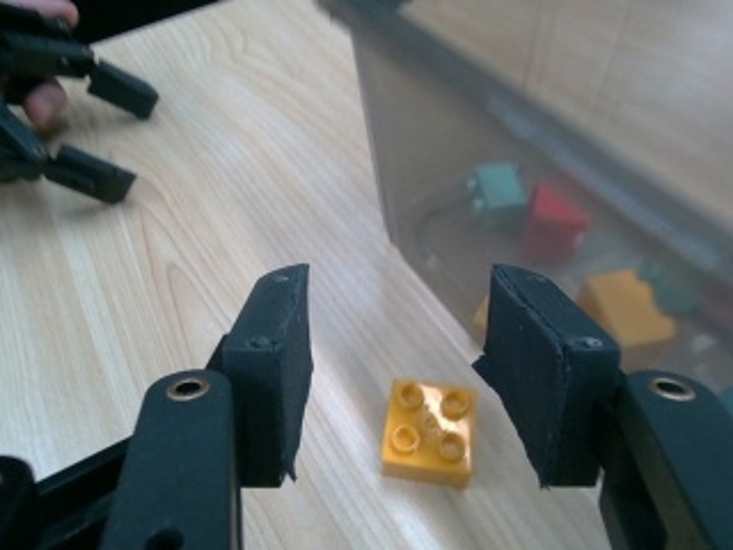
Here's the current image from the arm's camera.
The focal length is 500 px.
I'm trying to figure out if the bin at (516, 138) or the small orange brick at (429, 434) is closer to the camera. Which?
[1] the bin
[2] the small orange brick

1

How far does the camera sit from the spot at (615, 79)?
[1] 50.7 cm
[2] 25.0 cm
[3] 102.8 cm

2

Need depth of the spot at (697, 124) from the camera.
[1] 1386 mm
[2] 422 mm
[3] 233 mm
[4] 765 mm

3

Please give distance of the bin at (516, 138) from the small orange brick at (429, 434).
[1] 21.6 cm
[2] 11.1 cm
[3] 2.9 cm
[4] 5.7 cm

2

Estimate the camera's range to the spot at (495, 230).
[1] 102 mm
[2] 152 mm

2

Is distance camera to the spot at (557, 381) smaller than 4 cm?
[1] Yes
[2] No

2

